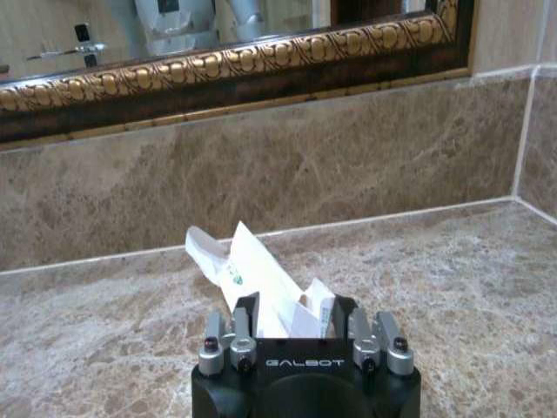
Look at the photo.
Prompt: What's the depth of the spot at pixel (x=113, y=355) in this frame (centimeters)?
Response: 25.2 centimeters

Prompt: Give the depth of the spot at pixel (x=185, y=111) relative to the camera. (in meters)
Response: 0.339 meters

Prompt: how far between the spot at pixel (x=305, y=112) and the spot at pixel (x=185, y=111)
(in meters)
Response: 0.143 meters

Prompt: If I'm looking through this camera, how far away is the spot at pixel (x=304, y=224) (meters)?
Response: 0.381 meters

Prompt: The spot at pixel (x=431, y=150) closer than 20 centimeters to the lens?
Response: no

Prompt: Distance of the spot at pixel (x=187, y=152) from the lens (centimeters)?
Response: 35.3 centimeters

